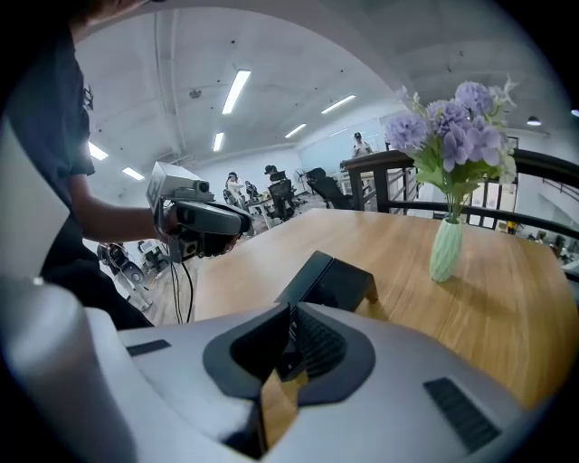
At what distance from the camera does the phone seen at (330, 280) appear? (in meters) 0.200 m.
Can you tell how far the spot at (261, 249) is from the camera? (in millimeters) 596 mm.
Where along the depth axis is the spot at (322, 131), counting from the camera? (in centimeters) 451.6 cm.
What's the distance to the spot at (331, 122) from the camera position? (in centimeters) 411.8 cm.
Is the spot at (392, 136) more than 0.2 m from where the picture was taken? No.
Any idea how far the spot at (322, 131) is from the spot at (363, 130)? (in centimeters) 159.7 cm.
